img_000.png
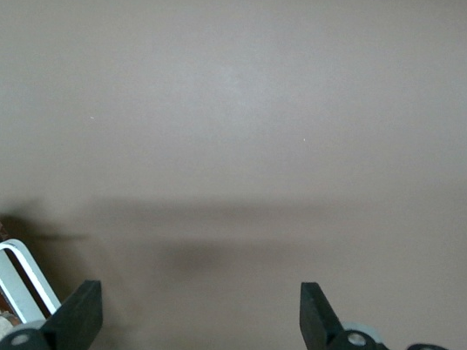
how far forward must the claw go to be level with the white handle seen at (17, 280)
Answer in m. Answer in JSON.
{"result_m": 0.21}
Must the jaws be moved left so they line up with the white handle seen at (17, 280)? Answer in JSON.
{"result": true}
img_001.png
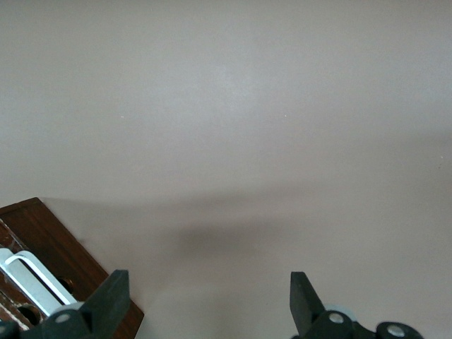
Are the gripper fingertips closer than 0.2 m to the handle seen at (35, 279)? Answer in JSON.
{"result": false}
